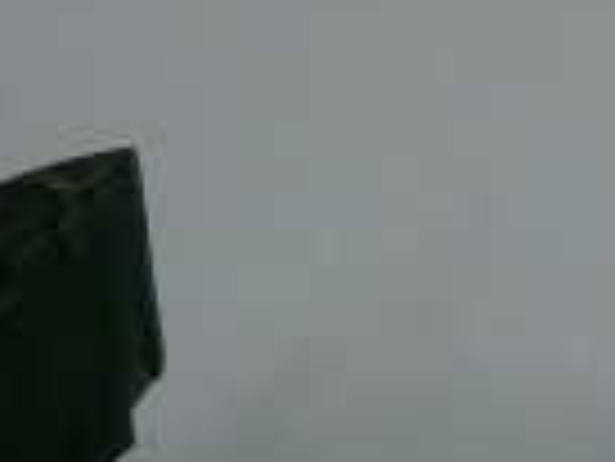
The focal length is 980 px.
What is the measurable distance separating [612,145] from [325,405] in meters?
0.085

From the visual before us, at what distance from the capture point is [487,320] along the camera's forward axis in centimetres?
17.9

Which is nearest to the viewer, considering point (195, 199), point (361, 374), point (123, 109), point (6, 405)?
point (6, 405)

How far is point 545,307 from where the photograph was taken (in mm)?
179

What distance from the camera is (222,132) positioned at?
221 millimetres

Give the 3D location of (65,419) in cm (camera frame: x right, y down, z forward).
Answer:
(-1.8, 1.4, 8.3)

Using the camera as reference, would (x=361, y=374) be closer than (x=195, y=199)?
Yes

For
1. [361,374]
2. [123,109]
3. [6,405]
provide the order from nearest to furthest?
[6,405] < [361,374] < [123,109]

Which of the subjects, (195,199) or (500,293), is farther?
(195,199)

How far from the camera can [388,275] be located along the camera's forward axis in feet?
0.620

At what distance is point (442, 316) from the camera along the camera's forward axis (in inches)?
7.14

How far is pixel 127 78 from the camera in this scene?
0.237 m

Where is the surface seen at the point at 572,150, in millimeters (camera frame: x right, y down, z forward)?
(57, -17, 205)

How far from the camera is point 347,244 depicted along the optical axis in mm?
196

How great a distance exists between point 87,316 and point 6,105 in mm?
161

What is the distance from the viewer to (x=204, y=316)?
189mm

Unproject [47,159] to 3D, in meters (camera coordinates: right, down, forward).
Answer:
(-0.052, -0.016, 0.222)

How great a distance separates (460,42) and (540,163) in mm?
46

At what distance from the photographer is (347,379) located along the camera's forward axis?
0.175m

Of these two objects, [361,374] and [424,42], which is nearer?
[361,374]
